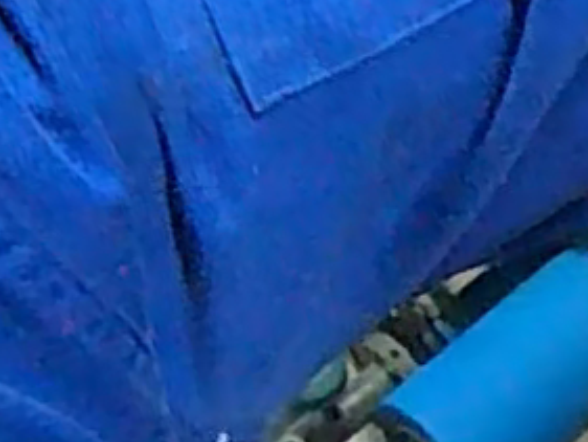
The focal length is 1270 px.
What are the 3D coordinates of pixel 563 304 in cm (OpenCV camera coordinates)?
(13.8, 4.3, 64.6)

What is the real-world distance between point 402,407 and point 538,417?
0.242ft

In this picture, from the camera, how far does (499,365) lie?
0.64 m

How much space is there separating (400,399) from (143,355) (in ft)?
1.21

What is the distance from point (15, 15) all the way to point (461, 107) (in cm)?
10.0

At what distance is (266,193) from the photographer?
0.27 metres

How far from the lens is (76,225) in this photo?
24.4cm

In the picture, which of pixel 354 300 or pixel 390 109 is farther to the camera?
pixel 354 300

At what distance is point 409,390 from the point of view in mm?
625

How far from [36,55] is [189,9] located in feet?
0.10

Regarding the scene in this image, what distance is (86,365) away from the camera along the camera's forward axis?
0.835 ft

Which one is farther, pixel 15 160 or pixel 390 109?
pixel 390 109

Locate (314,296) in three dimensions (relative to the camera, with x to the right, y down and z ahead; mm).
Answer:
(5, 18, 305)

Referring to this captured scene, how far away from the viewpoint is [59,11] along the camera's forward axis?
238mm

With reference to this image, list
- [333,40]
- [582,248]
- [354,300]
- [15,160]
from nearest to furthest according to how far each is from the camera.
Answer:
[15,160], [333,40], [354,300], [582,248]

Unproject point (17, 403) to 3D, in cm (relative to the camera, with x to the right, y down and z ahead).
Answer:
(-5.1, 3.4, 24.3)

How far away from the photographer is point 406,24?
0.26 metres

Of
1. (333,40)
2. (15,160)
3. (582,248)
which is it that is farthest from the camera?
(582,248)

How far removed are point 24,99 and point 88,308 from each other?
0.04 m

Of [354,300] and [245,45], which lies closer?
[245,45]

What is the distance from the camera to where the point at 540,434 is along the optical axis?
638 mm

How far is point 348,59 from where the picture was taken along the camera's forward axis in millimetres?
261
